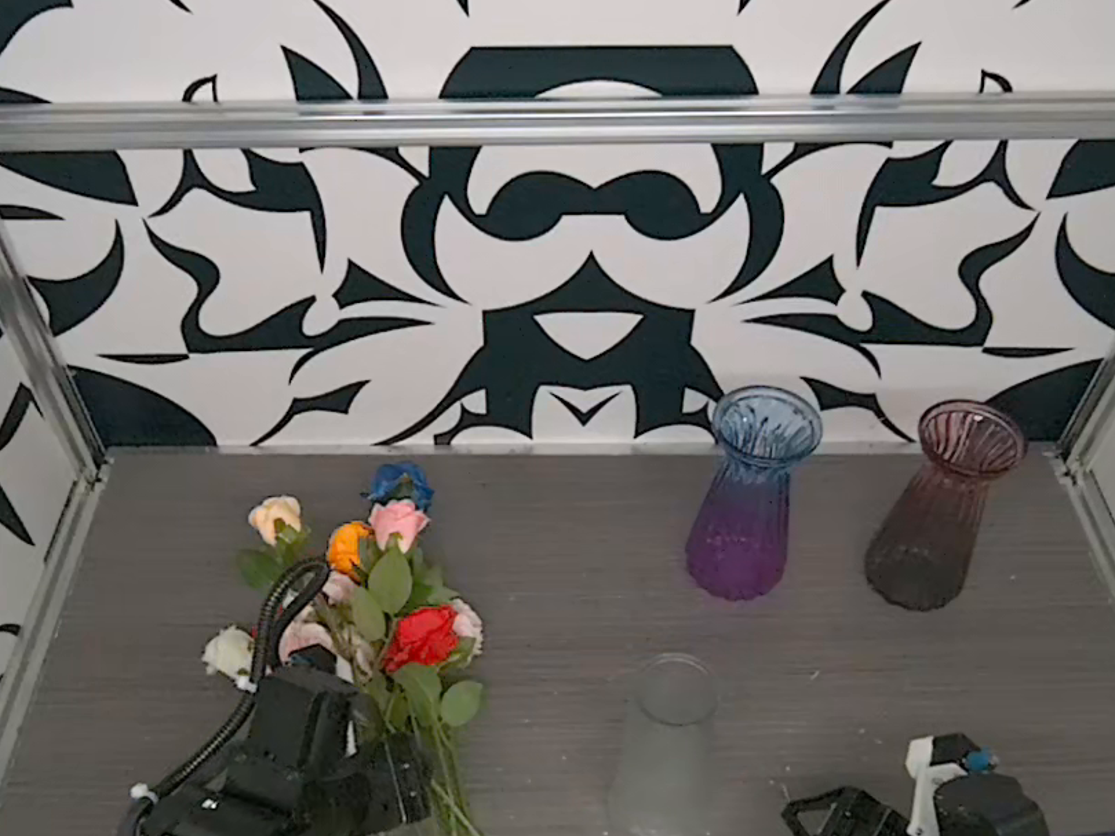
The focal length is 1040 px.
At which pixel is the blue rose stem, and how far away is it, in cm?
(393, 481), 110.8 cm
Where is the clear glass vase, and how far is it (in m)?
(660, 791), 0.954 m
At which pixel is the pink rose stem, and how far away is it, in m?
(394, 524), 1.041 m
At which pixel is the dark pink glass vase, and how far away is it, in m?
(922, 551), 1.050 m
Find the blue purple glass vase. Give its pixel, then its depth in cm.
(740, 518), 110.5 cm
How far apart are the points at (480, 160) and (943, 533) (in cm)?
58.3
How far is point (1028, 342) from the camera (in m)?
1.19
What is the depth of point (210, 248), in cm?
107.9
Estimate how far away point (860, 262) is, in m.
1.11
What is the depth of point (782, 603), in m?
1.10
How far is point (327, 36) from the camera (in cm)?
91.3
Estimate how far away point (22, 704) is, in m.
1.07
